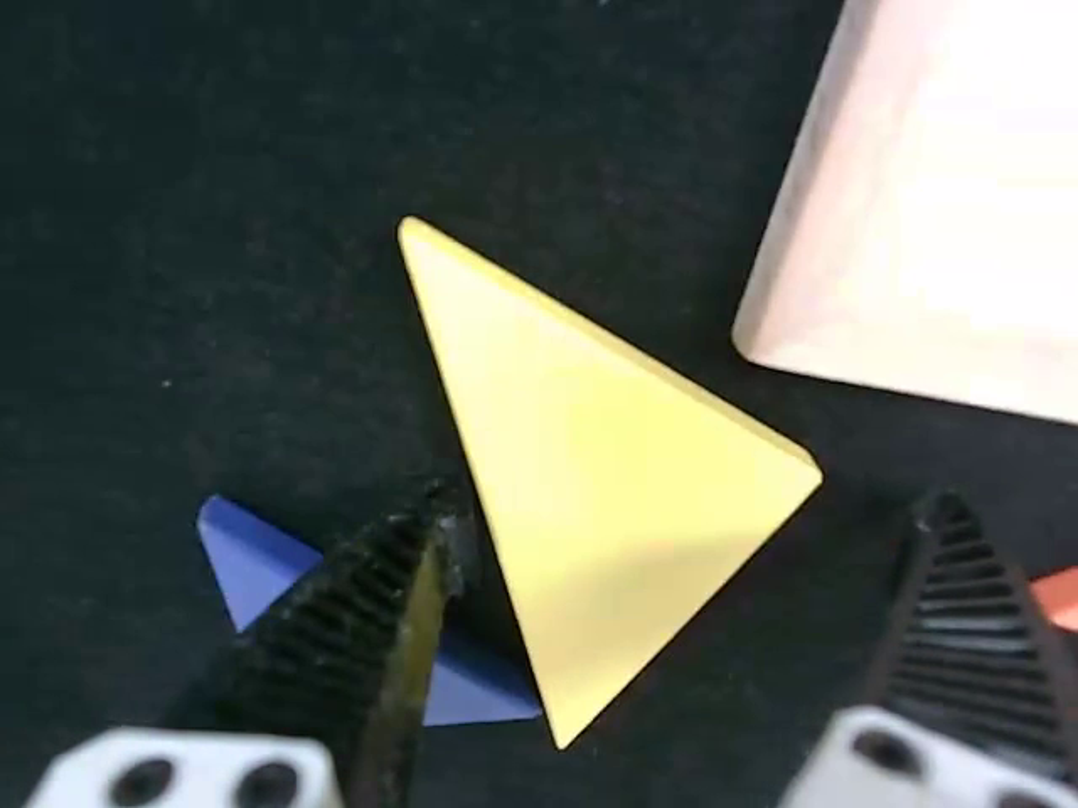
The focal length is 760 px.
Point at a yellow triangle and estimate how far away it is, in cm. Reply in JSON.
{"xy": [590, 507], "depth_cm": 11.1}
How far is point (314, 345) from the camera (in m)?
0.105
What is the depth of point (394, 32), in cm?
8.8
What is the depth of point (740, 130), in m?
0.095
